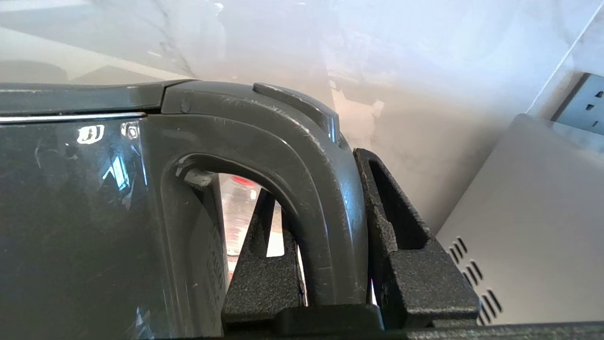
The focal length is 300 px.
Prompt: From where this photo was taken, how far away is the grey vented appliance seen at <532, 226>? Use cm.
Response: The grey vented appliance seen at <532, 226> sits about 30.3 centimetres away.

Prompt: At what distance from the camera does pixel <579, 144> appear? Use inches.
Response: That's 11.7 inches.

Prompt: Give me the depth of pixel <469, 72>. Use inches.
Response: 14.0 inches.

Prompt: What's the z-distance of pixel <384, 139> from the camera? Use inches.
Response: Roughly 16.0 inches from the viewpoint.

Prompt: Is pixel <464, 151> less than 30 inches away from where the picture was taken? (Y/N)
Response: Y

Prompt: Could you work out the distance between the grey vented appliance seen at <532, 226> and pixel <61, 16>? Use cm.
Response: Just about 56.6 centimetres.

